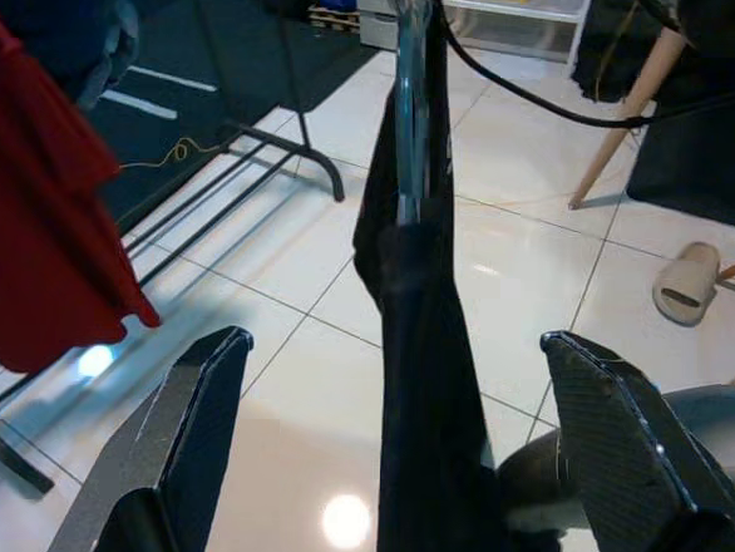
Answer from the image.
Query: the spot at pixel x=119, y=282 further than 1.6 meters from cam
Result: nope
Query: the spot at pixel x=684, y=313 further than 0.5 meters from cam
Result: yep
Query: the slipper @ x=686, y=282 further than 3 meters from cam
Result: nope
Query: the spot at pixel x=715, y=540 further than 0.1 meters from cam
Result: nope
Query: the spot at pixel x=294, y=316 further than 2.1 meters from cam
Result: nope
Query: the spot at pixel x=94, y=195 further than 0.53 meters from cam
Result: yep
